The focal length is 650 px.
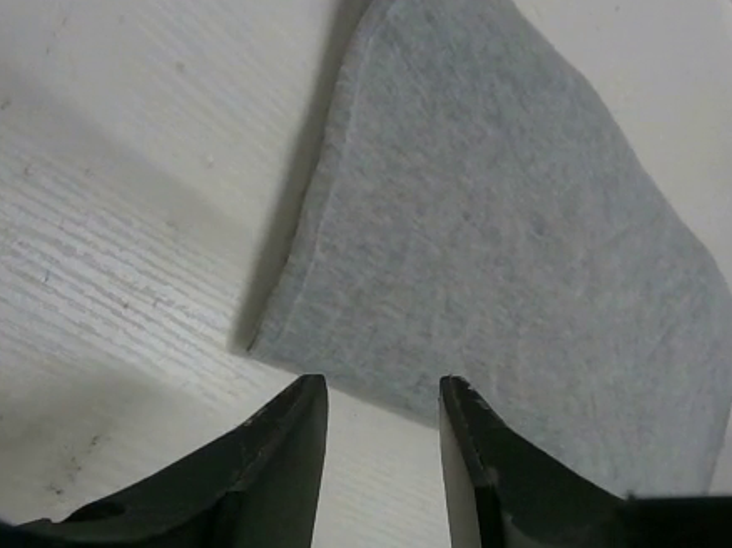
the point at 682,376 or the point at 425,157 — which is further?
the point at 682,376

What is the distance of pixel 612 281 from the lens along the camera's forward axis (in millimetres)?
369

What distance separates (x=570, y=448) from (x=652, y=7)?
0.971 feet

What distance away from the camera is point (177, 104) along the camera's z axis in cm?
17.8

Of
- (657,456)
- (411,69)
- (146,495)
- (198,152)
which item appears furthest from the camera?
(657,456)

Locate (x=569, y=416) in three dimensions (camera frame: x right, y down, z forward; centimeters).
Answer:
(10.5, 7.4, 32.7)

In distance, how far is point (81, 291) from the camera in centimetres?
15.7

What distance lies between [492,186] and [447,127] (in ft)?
0.120

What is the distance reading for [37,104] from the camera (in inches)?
6.02

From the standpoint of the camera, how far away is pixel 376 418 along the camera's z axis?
8.96 inches

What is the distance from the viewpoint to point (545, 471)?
86 millimetres

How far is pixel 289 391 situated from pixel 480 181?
171 mm

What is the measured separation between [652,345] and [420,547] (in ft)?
0.813

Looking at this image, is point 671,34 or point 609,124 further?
point 671,34

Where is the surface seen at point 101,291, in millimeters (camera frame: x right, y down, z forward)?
(-64, 4, 161)

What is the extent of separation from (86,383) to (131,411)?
1.4cm

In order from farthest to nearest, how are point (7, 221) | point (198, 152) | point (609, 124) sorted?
1. point (609, 124)
2. point (198, 152)
3. point (7, 221)

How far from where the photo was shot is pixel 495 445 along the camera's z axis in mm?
96

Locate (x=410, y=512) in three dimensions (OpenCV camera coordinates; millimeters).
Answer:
(17, 89, 238)

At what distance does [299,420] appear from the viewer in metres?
0.120

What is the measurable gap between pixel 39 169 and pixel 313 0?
10.5 centimetres

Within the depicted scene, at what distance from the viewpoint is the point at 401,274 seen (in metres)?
0.239

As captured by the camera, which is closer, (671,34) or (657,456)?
(657,456)
